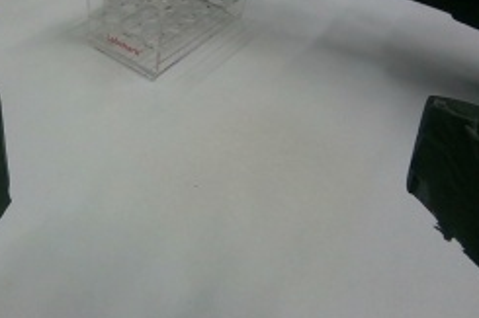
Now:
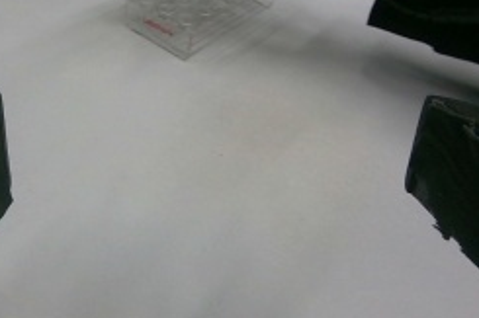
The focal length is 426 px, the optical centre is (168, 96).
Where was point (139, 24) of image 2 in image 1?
[103, 42]
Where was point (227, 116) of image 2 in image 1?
[201, 141]
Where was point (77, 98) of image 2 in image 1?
[37, 129]
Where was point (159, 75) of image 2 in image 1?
[126, 98]
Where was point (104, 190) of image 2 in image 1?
[70, 236]
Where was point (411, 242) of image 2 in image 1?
[399, 272]
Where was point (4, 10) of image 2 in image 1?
out of view
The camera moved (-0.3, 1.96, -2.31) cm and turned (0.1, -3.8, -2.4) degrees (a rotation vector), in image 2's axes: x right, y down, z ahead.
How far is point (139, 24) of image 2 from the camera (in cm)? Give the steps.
In image 1: (103, 42)
Lens distortion: small
With the camera's turn undone = (103, 42) rotated by (-0.1, 3.8, 2.4) degrees = (134, 41)
Parallax in y = 41 - 24 = 17 px
Pixels from centre = 41 - 96 = -55 px
Depth = (focal length · move down - pixels from centre · move ahead) / parallax = (426 · 1.96 - (-55) · (-2.31)) / 17 = (834.96 - 127.05) / 17 = 707.91 / 17 = 41.6 cm
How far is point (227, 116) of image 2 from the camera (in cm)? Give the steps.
In image 1: (201, 141)
Lens distortion: small
With the camera's turn undone = (201, 141) rotated by (-0.1, 3.8, 2.4) degrees = (228, 144)
Parallax in y = 144 - 116 = 28 px
Pixels from centre = 144 - 96 = 48 px
Depth = (focal length · move down - pixels from centre · move ahead) / parallax = (426 · 1.96 - 48 · (-2.31)) / 28 = (834.96 - (-110.88)) / 28 = 945.84 / 28 = 33.8 cm
